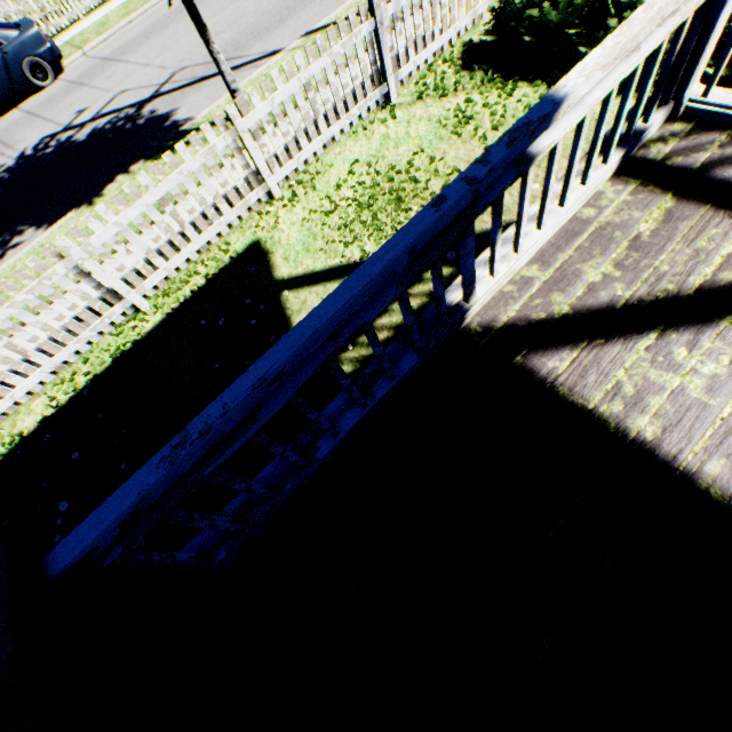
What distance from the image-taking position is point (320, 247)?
484 cm

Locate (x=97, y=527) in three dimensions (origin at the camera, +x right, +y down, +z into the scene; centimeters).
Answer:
(-104, 62, 141)

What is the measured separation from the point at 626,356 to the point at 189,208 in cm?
514

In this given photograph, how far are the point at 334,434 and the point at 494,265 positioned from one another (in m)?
1.55

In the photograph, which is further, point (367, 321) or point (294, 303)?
point (294, 303)

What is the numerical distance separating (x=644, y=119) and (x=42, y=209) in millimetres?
10046

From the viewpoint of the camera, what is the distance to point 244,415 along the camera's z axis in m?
1.59

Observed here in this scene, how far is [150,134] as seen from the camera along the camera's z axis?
25.6 feet

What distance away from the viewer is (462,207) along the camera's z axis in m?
1.80

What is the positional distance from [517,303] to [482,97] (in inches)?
174

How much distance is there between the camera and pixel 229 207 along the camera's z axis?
5199 mm

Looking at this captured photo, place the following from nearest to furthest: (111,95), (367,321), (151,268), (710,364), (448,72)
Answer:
(367,321) → (710,364) → (151,268) → (448,72) → (111,95)

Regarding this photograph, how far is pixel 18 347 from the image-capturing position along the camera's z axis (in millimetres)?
4457

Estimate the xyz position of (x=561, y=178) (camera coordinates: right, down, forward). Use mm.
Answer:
(1544, -1481, 2898)

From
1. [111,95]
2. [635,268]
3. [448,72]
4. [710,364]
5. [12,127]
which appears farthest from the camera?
[12,127]

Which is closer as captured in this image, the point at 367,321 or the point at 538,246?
the point at 367,321

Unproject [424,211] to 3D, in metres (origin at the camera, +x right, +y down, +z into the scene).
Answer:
(0.28, -0.73, 1.72)

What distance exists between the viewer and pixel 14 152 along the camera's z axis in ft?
30.9

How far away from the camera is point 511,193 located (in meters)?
4.39

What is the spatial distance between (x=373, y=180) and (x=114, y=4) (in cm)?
1639

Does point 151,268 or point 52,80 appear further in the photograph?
point 52,80

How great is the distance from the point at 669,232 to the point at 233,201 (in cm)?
499

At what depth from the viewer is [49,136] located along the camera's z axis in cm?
927
